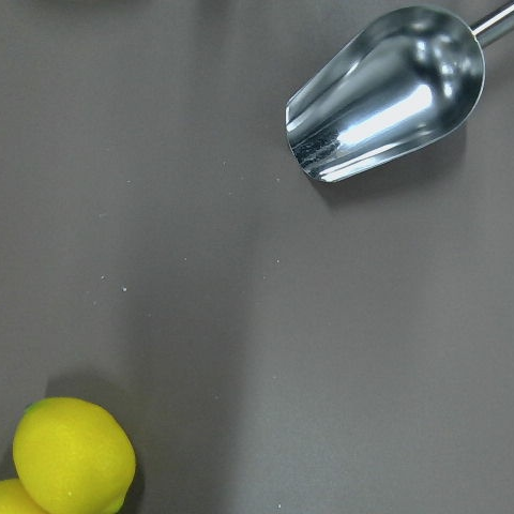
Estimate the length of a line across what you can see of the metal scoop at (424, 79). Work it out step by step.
True size ~ 9.5 cm
Endpoints: (375, 21), (461, 123)
Size in the image = sqrt((461 - 375)**2 + (123 - 21)**2) = 133 px
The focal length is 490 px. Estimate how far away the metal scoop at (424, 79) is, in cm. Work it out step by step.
Distance from the camera = focal length * true size / size in the image = 490 * 9.5 / 133 = 35.0 cm
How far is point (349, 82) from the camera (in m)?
0.355
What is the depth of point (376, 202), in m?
0.374
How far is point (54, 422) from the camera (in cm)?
31.7
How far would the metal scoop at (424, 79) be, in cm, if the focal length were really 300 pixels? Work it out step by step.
Distance from the camera = focal length * true size / size in the image = 300 * 9.5 / 133 = 21.4 cm
